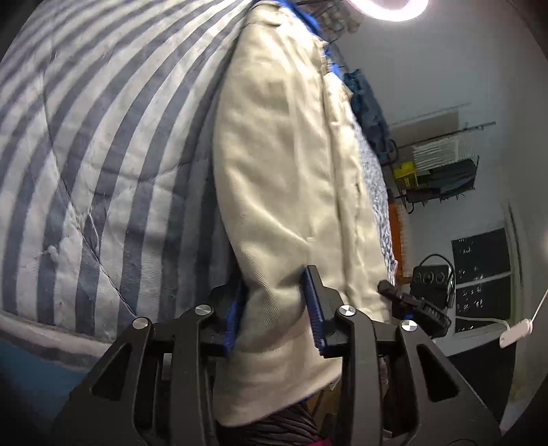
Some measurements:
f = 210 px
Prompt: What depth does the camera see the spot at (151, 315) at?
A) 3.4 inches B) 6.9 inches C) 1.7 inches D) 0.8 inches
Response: A

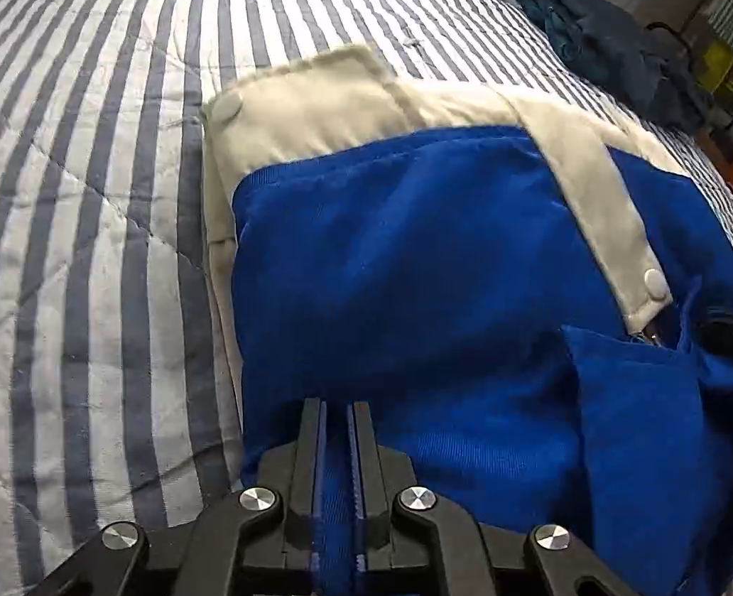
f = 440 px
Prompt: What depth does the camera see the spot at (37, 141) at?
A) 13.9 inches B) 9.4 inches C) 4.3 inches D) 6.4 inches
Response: D

